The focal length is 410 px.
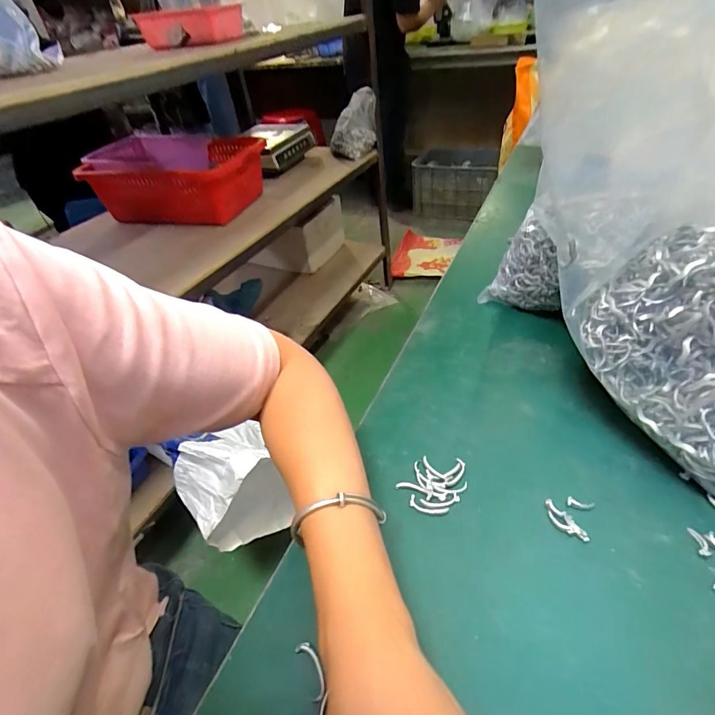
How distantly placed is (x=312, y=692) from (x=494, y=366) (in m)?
0.314

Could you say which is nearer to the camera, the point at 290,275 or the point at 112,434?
the point at 112,434

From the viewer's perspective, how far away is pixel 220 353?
27.6cm

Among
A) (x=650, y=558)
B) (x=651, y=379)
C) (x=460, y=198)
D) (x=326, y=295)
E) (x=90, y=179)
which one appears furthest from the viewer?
(x=460, y=198)

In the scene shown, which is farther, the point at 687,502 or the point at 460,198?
the point at 460,198

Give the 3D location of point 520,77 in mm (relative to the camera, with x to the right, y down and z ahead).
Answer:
(498, -858, 1258)

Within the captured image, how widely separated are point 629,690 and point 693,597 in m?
0.077

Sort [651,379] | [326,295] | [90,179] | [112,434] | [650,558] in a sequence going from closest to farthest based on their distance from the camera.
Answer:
[112,434] < [650,558] < [651,379] < [90,179] < [326,295]

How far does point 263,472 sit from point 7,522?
2.564ft

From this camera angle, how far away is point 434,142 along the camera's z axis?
2594 millimetres

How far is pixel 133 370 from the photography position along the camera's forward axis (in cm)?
23.2

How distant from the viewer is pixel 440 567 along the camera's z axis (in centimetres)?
28.3

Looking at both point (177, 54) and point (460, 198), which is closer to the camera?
point (177, 54)

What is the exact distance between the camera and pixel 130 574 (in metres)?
0.296

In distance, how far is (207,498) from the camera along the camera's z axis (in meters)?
0.770

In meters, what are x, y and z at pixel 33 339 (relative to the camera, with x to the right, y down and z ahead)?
(-0.151, -0.008, 0.192)

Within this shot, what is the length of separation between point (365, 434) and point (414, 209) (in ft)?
7.106

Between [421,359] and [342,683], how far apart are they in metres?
0.307

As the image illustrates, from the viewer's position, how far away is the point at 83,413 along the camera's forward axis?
21.5 cm

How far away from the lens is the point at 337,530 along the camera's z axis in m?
0.241

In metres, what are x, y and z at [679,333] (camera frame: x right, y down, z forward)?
(0.240, -0.018, 0.306)

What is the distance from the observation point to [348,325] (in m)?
1.696

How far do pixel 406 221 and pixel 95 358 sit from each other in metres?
2.369
